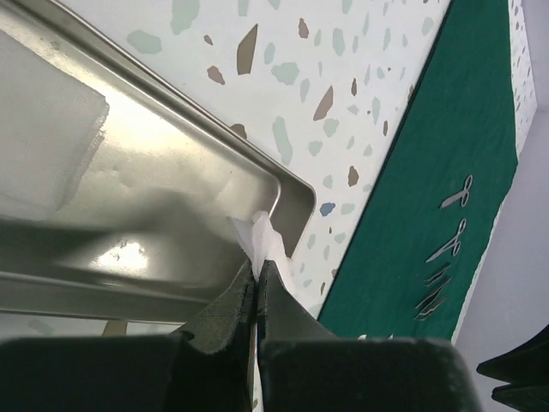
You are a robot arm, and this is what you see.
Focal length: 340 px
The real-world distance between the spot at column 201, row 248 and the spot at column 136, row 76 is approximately 9.0 centimetres.
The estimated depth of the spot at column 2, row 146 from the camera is 11.0 centimetres.
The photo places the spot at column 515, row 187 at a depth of 84.4 centimetres.
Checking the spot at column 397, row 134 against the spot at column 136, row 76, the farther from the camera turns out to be the spot at column 397, row 134.
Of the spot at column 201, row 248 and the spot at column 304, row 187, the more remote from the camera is the spot at column 304, row 187.
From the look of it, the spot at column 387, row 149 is 30.8 centimetres from the camera.
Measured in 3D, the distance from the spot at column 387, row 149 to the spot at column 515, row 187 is 73.4 centimetres.
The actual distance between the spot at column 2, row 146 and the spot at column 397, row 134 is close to 29.1 centimetres.
